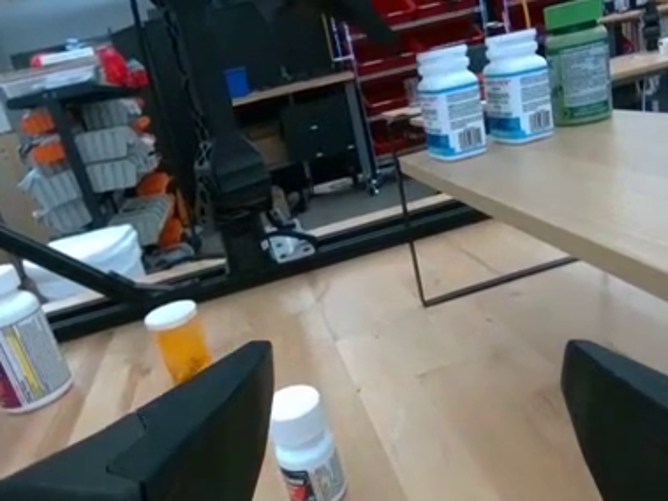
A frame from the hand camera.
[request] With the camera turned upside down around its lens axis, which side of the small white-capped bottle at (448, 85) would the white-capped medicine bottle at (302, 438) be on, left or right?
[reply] right
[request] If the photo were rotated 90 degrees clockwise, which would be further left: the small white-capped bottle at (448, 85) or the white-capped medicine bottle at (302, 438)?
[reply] the white-capped medicine bottle
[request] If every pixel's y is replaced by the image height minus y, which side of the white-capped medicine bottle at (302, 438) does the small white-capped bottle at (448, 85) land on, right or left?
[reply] right
